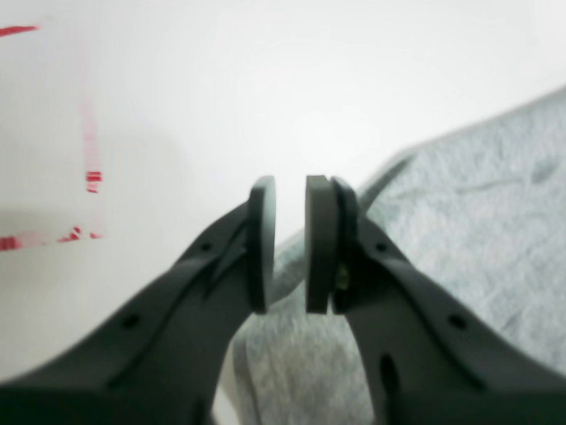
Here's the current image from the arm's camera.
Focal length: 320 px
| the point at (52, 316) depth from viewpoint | 20.2cm |
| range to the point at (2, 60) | 22.6cm |
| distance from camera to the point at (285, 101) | 22.4cm |
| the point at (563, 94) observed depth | 23.1cm |
